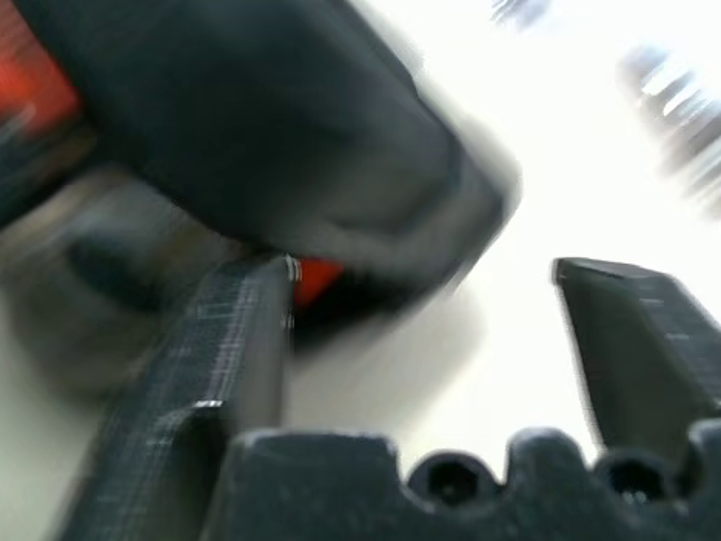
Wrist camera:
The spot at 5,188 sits 5.4 inches from the camera.
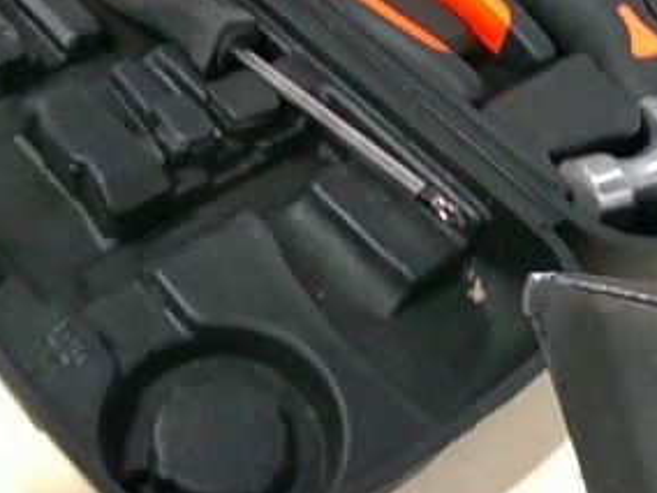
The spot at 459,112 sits 11.0 inches from the camera.
